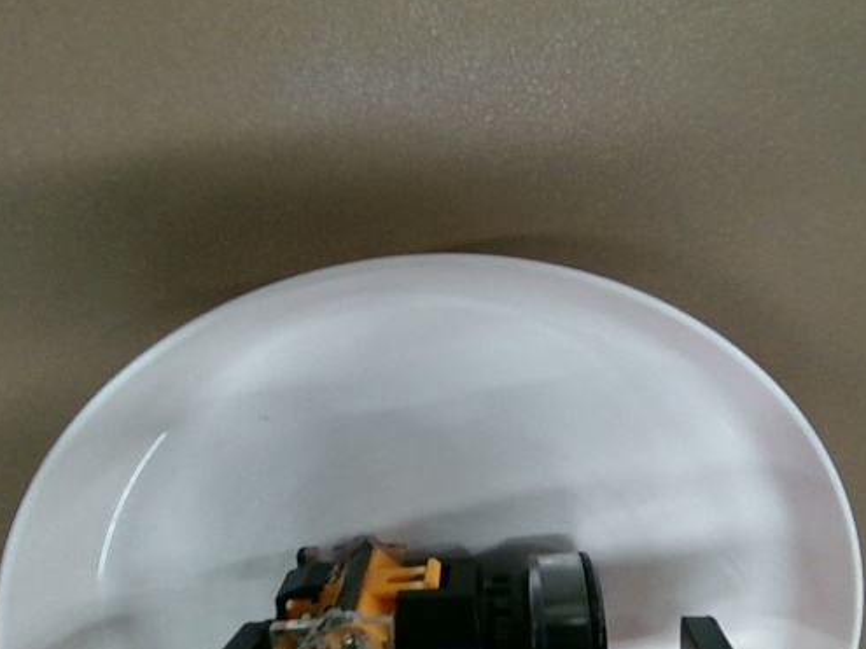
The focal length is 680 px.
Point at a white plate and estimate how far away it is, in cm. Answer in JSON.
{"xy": [422, 399], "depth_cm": 14.5}
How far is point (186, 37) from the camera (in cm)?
12.2
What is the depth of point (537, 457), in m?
0.153
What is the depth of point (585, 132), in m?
0.136
